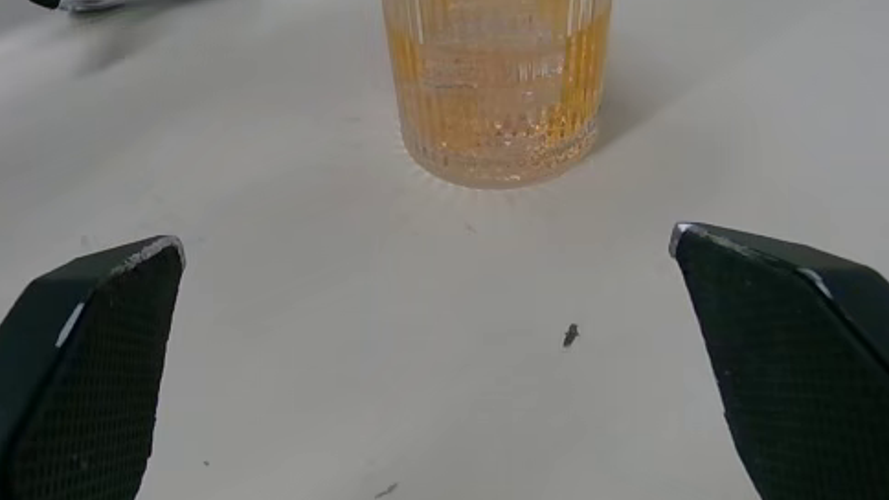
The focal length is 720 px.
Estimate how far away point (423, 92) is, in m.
0.217
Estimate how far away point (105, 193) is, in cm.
24.6
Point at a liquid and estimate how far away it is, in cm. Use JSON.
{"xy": [500, 72], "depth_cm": 19.7}
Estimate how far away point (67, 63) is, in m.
0.309
